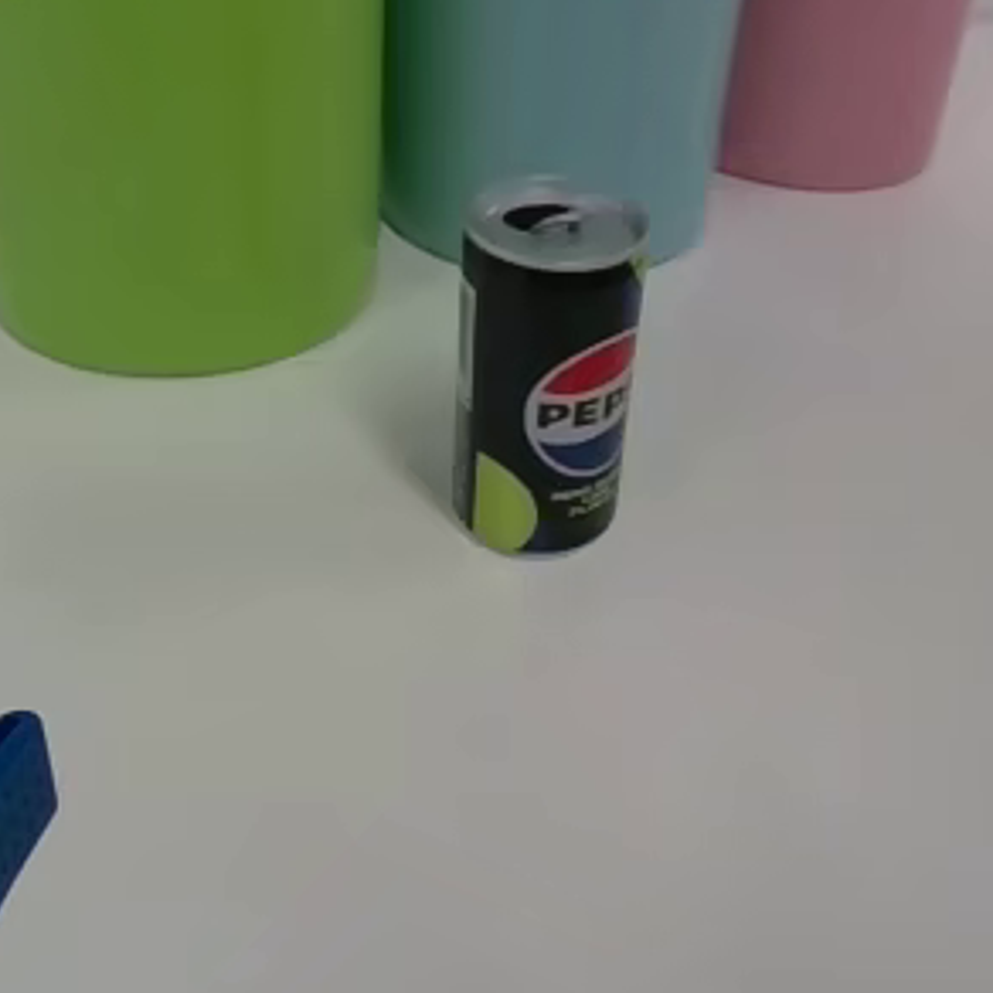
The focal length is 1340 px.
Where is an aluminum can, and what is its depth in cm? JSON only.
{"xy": [545, 368], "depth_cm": 37.0}
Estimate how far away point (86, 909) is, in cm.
29.4
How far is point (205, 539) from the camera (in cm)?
40.6
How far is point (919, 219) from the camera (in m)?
0.629
